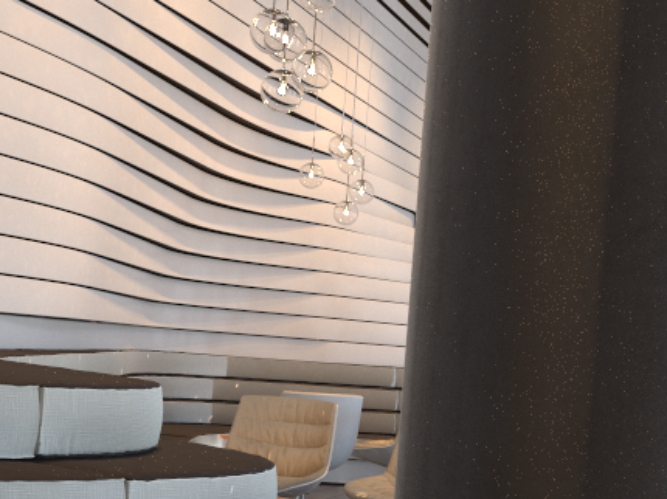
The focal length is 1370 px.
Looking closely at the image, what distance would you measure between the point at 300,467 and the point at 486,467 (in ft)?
19.6

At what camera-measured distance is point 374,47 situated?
458 inches

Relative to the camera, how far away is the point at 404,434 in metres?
1.09

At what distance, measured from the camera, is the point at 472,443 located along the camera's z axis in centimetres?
99

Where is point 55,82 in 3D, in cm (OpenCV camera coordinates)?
(-134, -79, 682)

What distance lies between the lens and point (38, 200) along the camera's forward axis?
6.70 meters

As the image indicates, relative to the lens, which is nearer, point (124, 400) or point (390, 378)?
point (124, 400)

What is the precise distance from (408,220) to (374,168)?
1.10m

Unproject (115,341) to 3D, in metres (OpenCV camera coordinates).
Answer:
(-1.43, 0.61, 9.06)

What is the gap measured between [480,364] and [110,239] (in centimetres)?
696

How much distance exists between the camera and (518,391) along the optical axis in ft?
3.18

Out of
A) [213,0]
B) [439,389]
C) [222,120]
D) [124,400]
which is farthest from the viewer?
[222,120]

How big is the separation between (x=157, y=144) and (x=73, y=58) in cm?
145

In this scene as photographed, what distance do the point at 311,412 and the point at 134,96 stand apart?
2129 millimetres

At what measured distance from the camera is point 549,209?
972mm

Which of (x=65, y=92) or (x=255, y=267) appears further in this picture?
(x=255, y=267)

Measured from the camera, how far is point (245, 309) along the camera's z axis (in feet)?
34.4

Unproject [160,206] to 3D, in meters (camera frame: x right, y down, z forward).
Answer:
(-1.07, -0.25, 8.66)

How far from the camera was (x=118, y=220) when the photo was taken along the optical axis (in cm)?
788

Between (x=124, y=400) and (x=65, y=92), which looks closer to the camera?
(x=124, y=400)

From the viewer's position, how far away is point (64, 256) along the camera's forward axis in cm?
700

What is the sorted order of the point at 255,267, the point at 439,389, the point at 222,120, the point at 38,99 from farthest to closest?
the point at 255,267 → the point at 222,120 → the point at 38,99 → the point at 439,389

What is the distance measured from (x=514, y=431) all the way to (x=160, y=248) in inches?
330
